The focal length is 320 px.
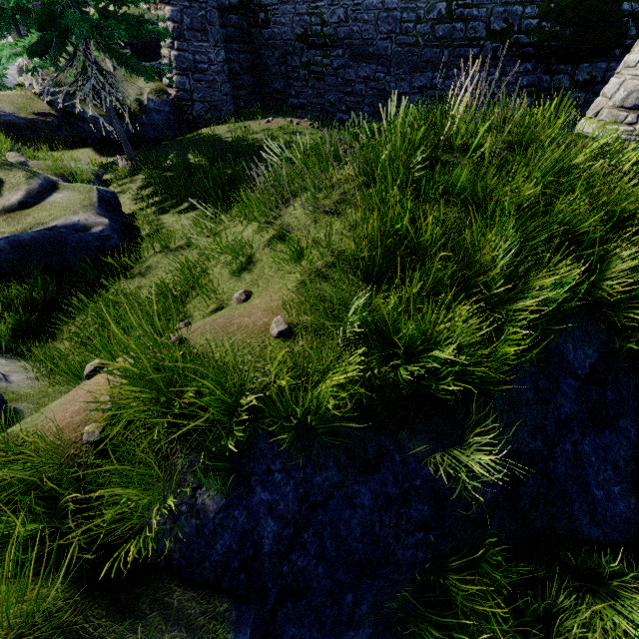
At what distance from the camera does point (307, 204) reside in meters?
5.00

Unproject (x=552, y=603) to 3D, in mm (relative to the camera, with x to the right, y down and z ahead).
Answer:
(2726, 3322, 3736)

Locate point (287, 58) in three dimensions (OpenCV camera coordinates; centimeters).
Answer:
(-186, -1498, 1833)

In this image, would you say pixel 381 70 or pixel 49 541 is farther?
pixel 381 70

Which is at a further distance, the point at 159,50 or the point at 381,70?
the point at 159,50

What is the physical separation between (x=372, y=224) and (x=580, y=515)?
14.4 ft

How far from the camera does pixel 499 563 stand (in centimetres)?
381

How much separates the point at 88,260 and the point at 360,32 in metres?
16.6

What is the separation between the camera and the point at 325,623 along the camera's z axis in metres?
3.50

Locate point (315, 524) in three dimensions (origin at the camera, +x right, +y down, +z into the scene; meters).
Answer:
(-0.05, 2.13, 3.31)

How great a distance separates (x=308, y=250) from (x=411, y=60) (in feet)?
53.9

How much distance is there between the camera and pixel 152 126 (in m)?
16.5

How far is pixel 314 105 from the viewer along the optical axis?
59.9 ft

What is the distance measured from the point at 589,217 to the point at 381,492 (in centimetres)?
443

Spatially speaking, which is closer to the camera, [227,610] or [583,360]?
[227,610]

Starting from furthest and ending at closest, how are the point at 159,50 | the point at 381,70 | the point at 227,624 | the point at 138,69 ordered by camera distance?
the point at 159,50, the point at 381,70, the point at 138,69, the point at 227,624

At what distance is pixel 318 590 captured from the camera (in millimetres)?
3494

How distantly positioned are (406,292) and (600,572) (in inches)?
157

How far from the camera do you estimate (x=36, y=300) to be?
7918 millimetres

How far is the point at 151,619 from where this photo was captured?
266 cm

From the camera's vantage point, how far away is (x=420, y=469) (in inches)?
142

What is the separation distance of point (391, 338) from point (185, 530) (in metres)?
2.85

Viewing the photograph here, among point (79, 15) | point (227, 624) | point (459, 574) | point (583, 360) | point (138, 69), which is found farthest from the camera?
point (138, 69)
